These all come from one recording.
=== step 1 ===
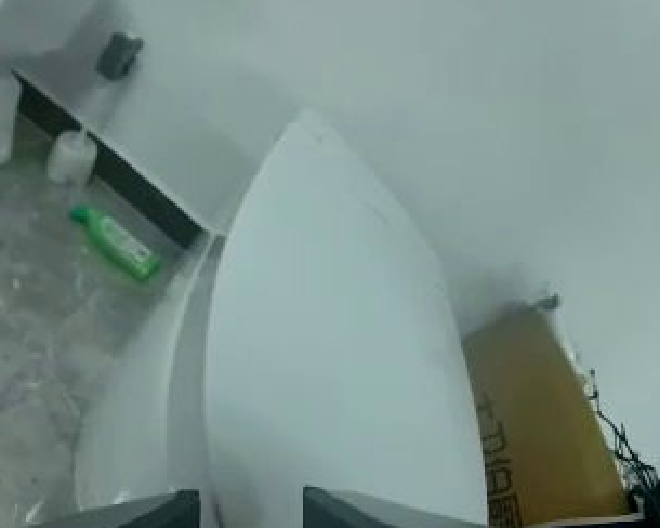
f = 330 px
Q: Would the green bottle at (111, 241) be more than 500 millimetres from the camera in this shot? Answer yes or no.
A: yes
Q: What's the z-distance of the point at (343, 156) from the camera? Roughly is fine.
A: approx. 530 millimetres
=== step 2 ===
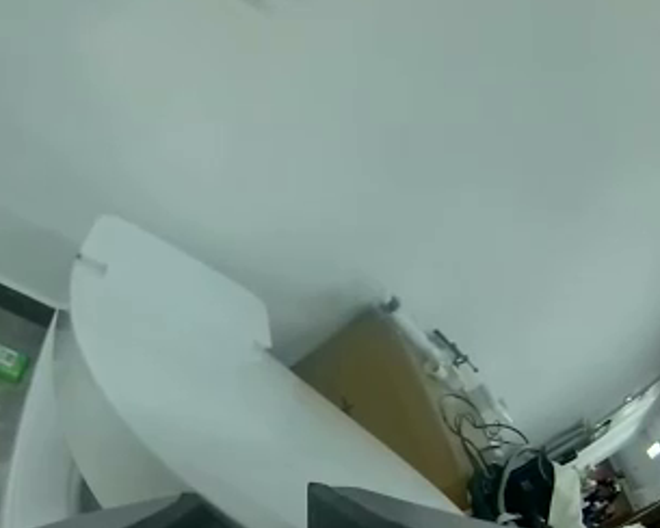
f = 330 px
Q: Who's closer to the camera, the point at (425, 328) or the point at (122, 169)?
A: the point at (122, 169)
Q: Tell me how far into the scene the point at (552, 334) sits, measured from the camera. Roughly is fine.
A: approx. 1408 millimetres
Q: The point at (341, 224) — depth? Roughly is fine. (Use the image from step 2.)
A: approx. 801 millimetres
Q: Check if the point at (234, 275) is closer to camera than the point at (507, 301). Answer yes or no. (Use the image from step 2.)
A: yes
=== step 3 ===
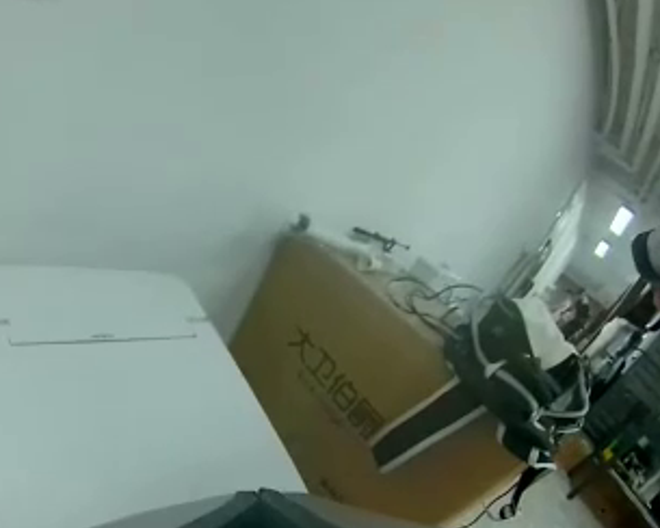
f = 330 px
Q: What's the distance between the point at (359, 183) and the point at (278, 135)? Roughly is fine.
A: approx. 371 millimetres
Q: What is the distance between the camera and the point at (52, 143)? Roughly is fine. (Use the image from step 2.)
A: approx. 493 millimetres
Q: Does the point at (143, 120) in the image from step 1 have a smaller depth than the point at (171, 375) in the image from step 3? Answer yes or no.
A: no
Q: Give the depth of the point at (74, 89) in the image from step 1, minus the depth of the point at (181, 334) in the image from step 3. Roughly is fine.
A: 123 millimetres
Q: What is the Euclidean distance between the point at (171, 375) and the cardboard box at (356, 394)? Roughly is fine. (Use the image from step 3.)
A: approx. 464 millimetres
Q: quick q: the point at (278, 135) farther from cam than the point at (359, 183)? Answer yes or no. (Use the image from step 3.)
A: no
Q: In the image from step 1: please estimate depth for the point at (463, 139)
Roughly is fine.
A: approx. 705 millimetres
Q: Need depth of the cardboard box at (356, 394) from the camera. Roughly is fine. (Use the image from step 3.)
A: approx. 748 millimetres
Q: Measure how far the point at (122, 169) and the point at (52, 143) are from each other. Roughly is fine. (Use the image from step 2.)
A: approx. 150 millimetres
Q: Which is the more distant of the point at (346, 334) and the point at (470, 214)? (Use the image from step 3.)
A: the point at (470, 214)
